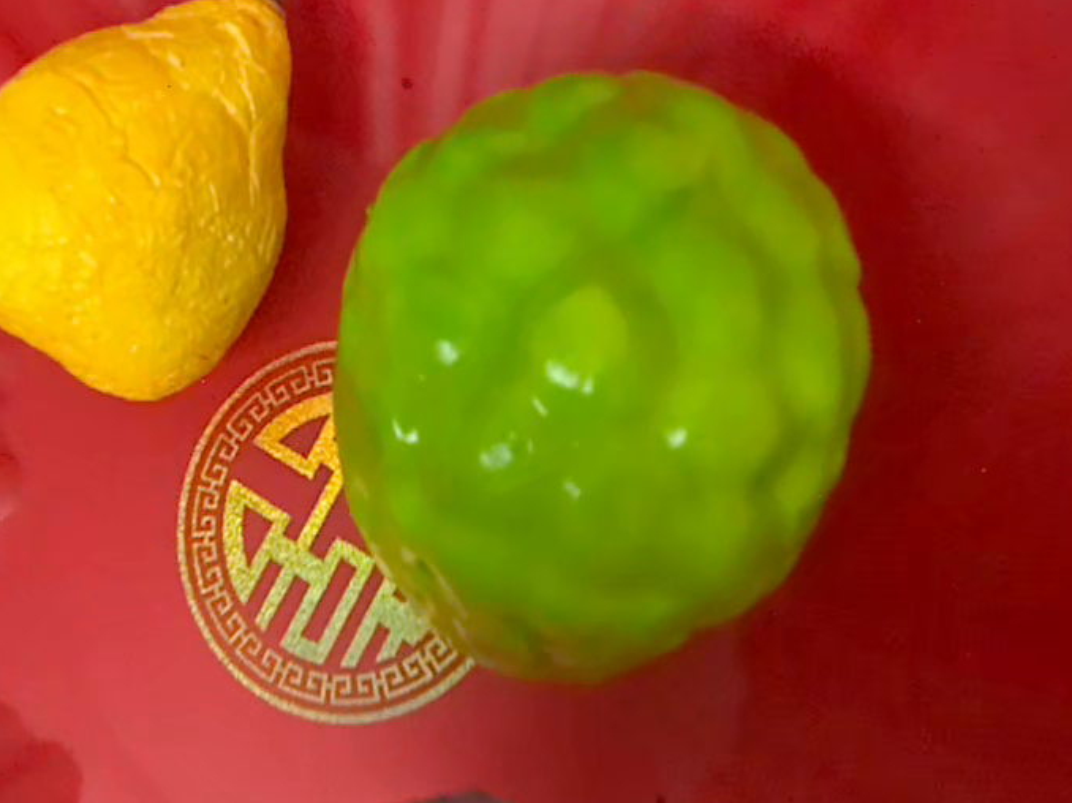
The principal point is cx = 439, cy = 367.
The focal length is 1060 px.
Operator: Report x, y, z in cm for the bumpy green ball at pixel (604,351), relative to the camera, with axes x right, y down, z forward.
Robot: (2.3, -0.1, 10.8)
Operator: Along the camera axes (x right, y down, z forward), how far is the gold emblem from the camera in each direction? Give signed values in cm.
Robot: (-1.2, 4.1, 17.8)
